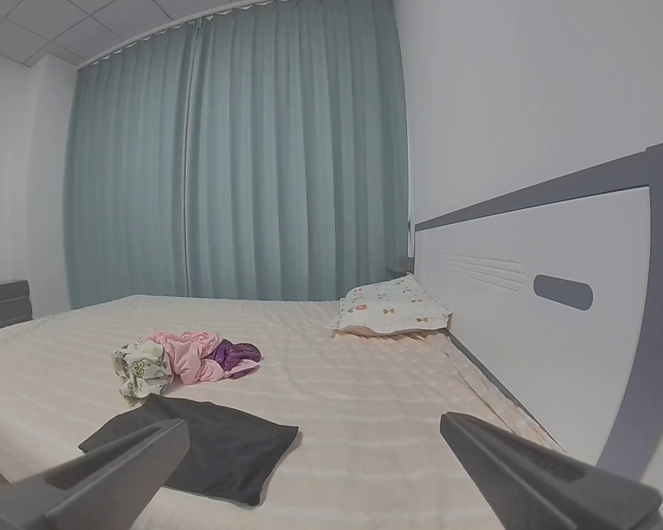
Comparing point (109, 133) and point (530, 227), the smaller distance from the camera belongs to point (530, 227).
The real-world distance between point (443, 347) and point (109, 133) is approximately ten feet.
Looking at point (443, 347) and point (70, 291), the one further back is point (70, 291).
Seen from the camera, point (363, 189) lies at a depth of six feet.
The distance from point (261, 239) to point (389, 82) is five feet.
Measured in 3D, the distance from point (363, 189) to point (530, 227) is five feet.
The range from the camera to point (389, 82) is six feet.
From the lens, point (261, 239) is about seven feet away.
